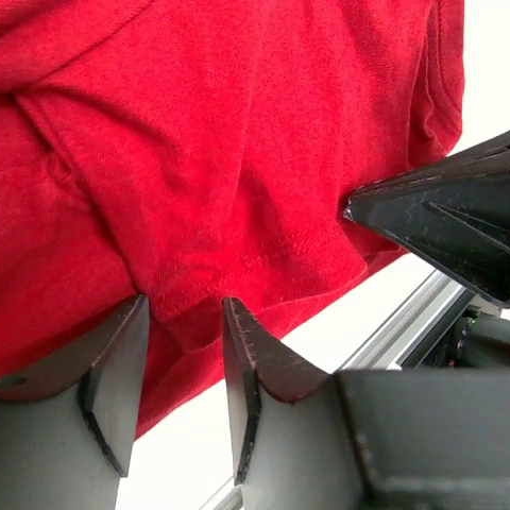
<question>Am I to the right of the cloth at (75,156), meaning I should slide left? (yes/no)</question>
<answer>Yes.</answer>
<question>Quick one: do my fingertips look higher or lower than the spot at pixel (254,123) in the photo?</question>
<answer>Lower.</answer>
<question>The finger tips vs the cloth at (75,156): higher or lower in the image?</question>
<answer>Lower.</answer>
